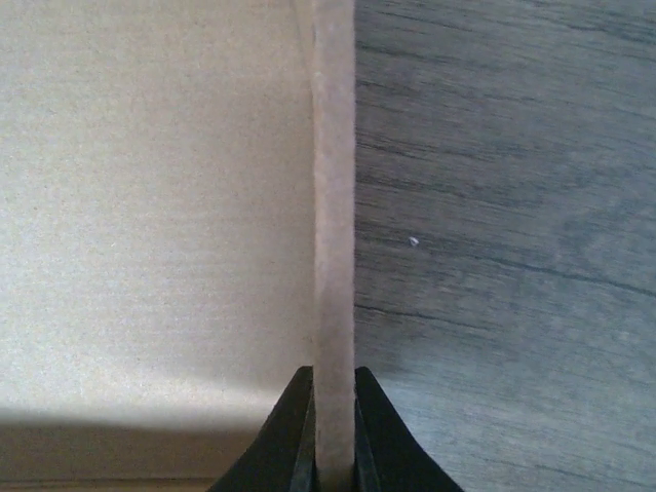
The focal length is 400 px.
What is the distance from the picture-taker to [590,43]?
10.4 cm

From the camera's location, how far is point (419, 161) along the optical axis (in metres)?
0.110

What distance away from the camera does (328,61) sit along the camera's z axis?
6.9 cm

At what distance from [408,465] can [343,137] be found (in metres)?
0.052

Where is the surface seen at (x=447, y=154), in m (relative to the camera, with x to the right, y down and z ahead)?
(0.033, -0.025, 0.109)

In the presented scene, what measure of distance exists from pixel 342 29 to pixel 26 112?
9.2 cm

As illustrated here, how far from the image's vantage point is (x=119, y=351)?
118 mm

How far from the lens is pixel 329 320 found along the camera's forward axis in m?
0.070

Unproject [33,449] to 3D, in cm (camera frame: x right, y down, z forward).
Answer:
(-9.2, 6.3, 12.3)

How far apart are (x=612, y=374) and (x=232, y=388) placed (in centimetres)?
11.3

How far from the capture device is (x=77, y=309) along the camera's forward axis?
4.56 inches

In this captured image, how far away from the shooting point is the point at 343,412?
69 mm

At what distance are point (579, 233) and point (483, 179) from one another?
1.26 inches

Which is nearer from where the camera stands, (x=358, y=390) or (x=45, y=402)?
(x=358, y=390)

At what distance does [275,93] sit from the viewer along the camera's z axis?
104mm

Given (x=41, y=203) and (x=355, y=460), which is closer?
(x=355, y=460)

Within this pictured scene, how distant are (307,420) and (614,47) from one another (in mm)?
119

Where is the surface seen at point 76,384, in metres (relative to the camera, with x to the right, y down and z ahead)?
(-0.076, 0.042, 0.120)

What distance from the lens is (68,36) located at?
103 millimetres

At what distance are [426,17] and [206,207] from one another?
0.253 ft
